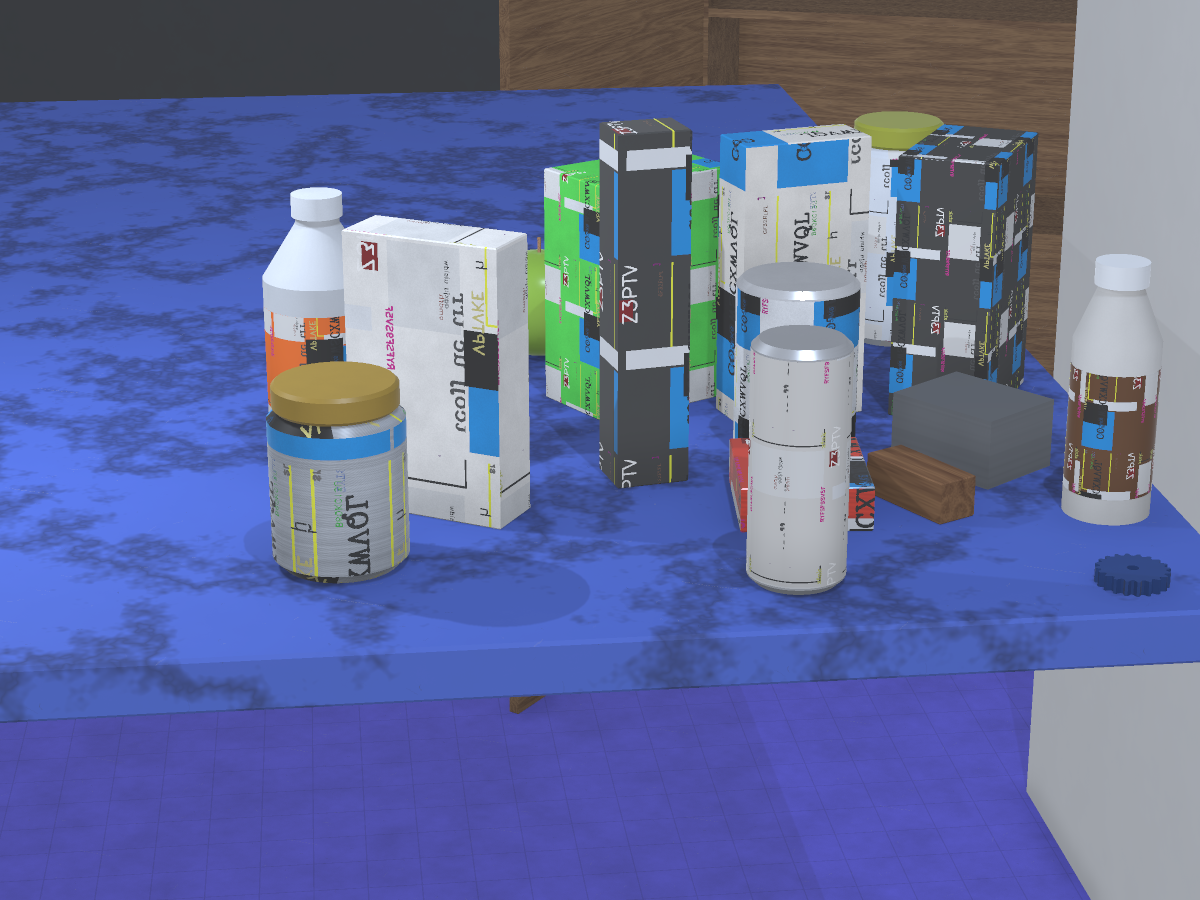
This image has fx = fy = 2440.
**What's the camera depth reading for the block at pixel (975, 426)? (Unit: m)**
It's 1.42 m away.

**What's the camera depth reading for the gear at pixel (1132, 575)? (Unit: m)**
It's 1.28 m away.

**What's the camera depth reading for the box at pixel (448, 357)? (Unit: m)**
It's 1.34 m away.

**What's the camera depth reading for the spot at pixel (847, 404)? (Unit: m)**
It's 1.25 m away.

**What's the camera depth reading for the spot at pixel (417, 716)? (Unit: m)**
It's 3.08 m away.

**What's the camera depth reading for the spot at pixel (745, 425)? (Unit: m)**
It's 1.46 m away.

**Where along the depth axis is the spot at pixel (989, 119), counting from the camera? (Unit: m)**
3.33 m, roughly.

